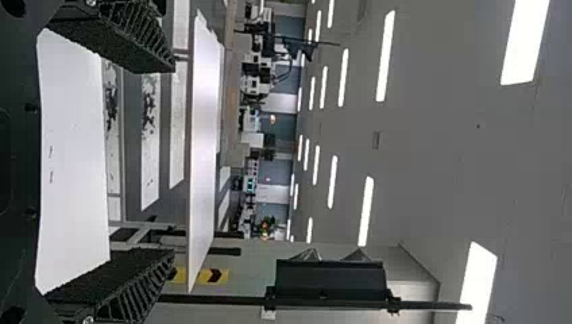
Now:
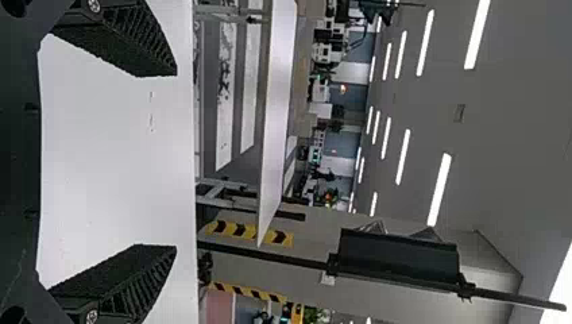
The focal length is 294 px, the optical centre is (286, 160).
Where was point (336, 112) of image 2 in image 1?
[268, 141]
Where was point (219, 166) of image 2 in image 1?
[145, 205]
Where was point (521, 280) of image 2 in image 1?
[439, 286]
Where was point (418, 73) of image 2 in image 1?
[340, 104]
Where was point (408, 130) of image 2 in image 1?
[335, 156]
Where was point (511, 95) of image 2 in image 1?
[415, 124]
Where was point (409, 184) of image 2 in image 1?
[340, 207]
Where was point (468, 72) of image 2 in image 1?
[380, 104]
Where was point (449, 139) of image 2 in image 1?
[371, 165]
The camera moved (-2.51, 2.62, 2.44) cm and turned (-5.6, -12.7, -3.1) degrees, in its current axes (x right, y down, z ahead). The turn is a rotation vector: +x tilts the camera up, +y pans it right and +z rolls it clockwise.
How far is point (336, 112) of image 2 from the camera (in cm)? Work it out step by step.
Same point in image 1: (268, 141)
Lens distortion: small
With the camera's turn undone = (268, 141) rotated by (5.6, 12.7, 3.1) degrees = (336, 112)
Disparity in x = 336 - 336 = 0 px, too small to triangulate
Depth ≈ 1309.0 cm
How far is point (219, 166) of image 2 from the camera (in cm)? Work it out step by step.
Same point in image 1: (145, 205)
Lens distortion: small
With the camera's turn undone = (145, 205) rotated by (5.6, 12.7, 3.1) degrees = (218, 168)
Disparity in y = 168 - 166 = 2 px, too small to triangulate
Depth ≈ 280.8 cm
